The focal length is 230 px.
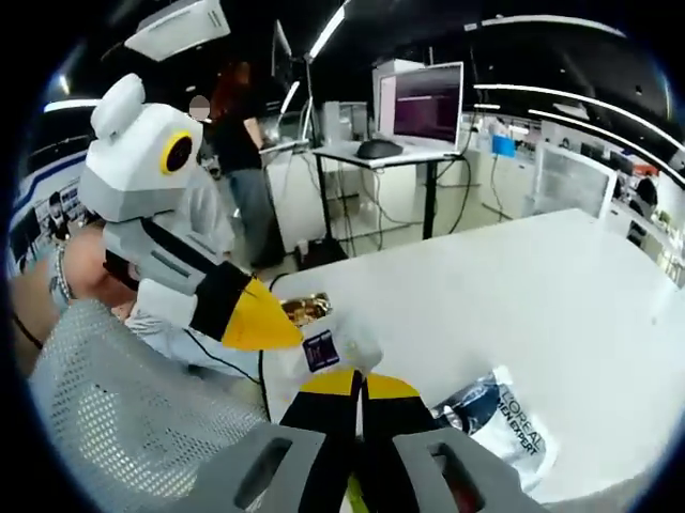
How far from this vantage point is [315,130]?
1116 mm

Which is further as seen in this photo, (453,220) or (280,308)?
(453,220)

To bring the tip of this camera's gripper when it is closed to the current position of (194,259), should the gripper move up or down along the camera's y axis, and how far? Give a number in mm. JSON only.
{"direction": "up", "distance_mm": 60}

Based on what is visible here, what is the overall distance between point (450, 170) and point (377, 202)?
189.8cm

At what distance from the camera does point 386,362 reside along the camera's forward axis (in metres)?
0.19

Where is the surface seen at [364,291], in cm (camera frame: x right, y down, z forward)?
(1.0, 2.9, 27.2)

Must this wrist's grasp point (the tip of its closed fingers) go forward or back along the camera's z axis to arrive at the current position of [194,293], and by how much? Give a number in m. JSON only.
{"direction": "back", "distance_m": 0.043}

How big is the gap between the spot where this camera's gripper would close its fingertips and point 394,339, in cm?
8.6

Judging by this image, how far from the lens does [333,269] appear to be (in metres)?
0.31

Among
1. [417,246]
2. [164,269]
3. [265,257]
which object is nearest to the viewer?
[164,269]

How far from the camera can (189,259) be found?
4.16 inches

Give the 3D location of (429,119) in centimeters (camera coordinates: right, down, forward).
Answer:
(18.9, -38.3, 47.1)

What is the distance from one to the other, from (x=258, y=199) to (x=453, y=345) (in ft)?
5.24

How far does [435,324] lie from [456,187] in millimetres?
3608

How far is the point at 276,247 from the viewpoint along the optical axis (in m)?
1.72

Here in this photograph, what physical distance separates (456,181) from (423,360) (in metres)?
3.53

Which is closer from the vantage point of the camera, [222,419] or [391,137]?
[222,419]

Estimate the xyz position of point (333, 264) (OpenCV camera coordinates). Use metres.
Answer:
(-0.033, -0.004, 0.324)

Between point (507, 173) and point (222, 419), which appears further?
point (507, 173)

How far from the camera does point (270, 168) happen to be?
1340 mm

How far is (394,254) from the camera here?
0.34 m

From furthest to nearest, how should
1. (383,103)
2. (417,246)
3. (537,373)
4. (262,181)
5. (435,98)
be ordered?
(262,181) > (383,103) > (435,98) > (417,246) > (537,373)

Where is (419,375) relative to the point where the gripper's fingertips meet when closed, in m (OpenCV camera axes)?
(0.042, 0.037, 0.045)

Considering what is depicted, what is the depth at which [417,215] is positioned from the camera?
7.573 ft

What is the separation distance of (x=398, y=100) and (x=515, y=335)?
671 mm

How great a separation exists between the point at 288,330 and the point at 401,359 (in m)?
0.12

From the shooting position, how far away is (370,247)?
181.0 cm
